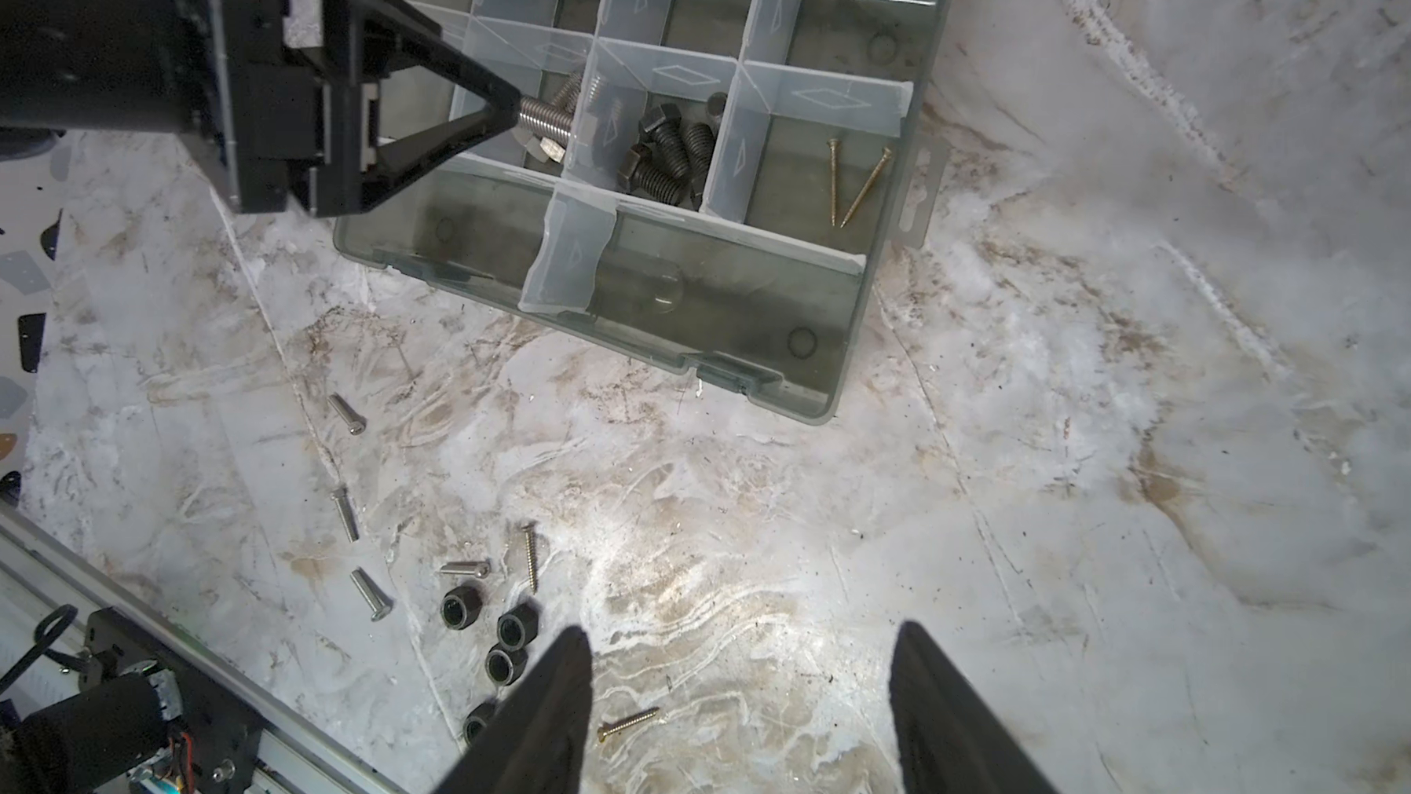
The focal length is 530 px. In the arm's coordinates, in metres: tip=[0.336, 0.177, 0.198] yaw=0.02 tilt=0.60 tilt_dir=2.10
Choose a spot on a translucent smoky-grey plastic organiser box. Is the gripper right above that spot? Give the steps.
Translucent smoky-grey plastic organiser box: pixel (776, 3)
Where the gripper would land: (849, 476)
Gap right in the picture ≈ -0.024 m
Gap up in the picture ≈ 0.205 m
Picture right, in the arm's axes = (cos(yaw), sin(yaw)) = (cos(0.02), sin(0.02)) = (1.000, 0.020)
Picture up, in the arm's axes = (-sin(yaw), cos(yaw)) = (-0.020, 1.000)
Move = gap right × picture right + gap up × picture up = -0.024 × (1.000, 0.020) + 0.205 × (-0.020, 1.000) = (-0.028, 0.205) m
Goal = tip + move = (0.336, 0.177) + (-0.028, 0.205) = (0.308, 0.382) m
Distance to move = √((-0.028)² + 0.205²) = 0.207 m
Lined up (within 0.02 m)? 0.207 ≥ 0.02, so no
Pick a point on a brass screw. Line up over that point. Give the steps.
Brass screw: pixel (855, 212)
Where the gripper would land: (849, 476)
Gap right in the picture ≈ 0.006 m
Gap up in the picture ≈ 0.122 m
Picture right, in the arm's axes = (cos(yaw), sin(yaw)) = (cos(0.02), sin(0.02)) = (1.000, 0.020)
Picture up, in the arm's axes = (-sin(yaw), cos(yaw)) = (-0.020, 1.000)
Move = gap right × picture right + gap up × picture up = 0.006 × (1.000, 0.020) + 0.122 × (-0.020, 1.000) = (0.004, 0.122) m
Goal = tip + move = (0.336, 0.177) + (0.004, 0.122) = (0.340, 0.299) m
Distance to move = √(0.004² + 0.122²) = 0.122 m
Lined up before the move (within 0.02 m)? 0.122 ≥ 0.02, so no
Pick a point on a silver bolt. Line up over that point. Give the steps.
Silver bolt: pixel (378, 601)
Where the gripper would land: (849, 476)
Gap right in the picture ≈ -0.311 m
Gap up in the picture ≈ -0.092 m
Picture right, in the arm's axes = (cos(yaw), sin(yaw)) = (cos(0.02), sin(0.02)) = (1.000, 0.020)
Picture up, in the arm's axes = (-sin(yaw), cos(yaw)) = (-0.020, 1.000)
Move = gap right × picture right + gap up × picture up = -0.311 × (1.000, 0.020) + (-0.092) × (-0.020, 1.000) = (-0.309, -0.098) m
Goal = tip + move = (0.336, 0.177) + (-0.309, -0.098) = (0.027, 0.079) m
Distance to move = √((-0.309)² + (-0.098)²) = 0.324 m
Lined up before the move (within 0.02 m)? 0.324 ≥ 0.02, so no
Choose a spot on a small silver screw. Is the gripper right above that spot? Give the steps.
Small silver screw: pixel (341, 494)
Where the gripper would land: (849, 476)
Gap right in the picture ≈ -0.342 m
Gap up in the picture ≈ -0.026 m
Picture right, in the arm's axes = (cos(yaw), sin(yaw)) = (cos(0.02), sin(0.02)) = (1.000, 0.020)
Picture up, in the arm's axes = (-sin(yaw), cos(yaw)) = (-0.020, 1.000)
Move = gap right × picture right + gap up × picture up = -0.342 × (1.000, 0.020) + (-0.026) × (-0.020, 1.000) = (-0.341, -0.033) m
Goal = tip + move = (0.336, 0.177) + (-0.341, -0.033) = (-0.005, 0.144) m
Distance to move = √((-0.341)² + (-0.033)²) = 0.343 m
Lined up (within 0.02 m)? 0.343 ≥ 0.02, so no
